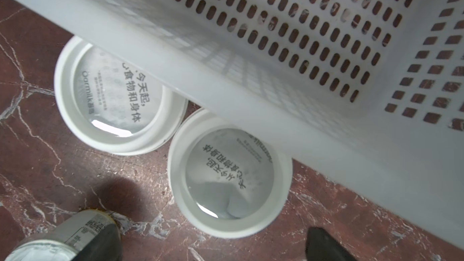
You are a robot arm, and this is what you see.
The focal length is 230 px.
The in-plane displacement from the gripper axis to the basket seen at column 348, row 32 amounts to 11 cm to the right and 6 cm up.
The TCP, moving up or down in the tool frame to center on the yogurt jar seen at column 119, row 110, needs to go 3 cm up.
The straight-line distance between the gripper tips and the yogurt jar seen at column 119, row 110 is 8 cm.
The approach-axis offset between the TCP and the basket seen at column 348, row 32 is 13 cm.
